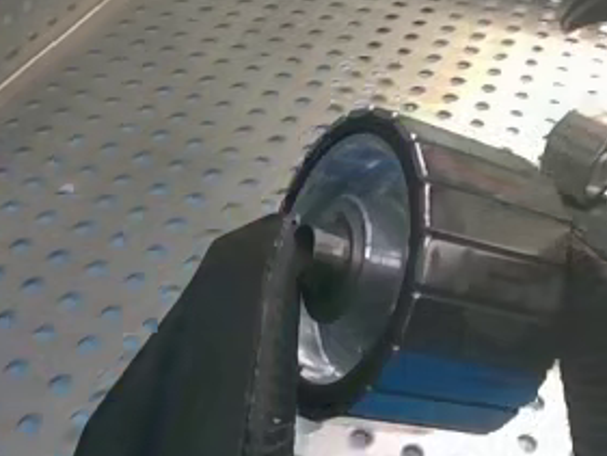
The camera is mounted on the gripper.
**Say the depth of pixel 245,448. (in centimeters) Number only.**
6.2

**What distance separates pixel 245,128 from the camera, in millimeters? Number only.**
339

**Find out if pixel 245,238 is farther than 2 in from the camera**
Yes

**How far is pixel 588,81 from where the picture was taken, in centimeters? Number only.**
37.3

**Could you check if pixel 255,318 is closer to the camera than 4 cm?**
No

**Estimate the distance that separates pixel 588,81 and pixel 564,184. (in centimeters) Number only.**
8.7

